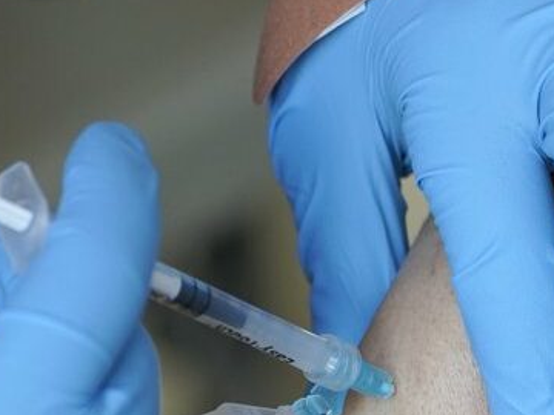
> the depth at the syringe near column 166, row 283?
It's roughly 43.0 cm from the lens.
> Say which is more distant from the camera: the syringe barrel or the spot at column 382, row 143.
The spot at column 382, row 143 is further.
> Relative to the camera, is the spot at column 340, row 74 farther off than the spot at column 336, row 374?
Yes
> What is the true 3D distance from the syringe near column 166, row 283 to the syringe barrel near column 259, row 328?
My estimate is 2.1 cm.
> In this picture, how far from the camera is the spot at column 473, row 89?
I'd say 46.0 cm.
